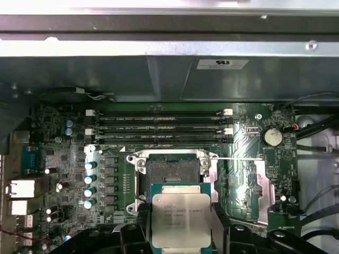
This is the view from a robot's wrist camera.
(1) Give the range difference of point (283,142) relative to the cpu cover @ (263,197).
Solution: Approximately 0.055m
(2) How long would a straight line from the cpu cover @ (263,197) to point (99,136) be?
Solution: Approximately 0.173m
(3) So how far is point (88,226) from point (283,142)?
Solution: Approximately 0.239m
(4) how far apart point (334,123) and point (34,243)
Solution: Approximately 0.360m
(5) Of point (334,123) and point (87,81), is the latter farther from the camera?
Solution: No
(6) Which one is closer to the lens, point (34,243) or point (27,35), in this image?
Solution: Point (27,35)
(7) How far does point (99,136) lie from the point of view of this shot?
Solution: Approximately 0.229m
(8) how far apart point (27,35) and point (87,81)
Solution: Approximately 0.085m
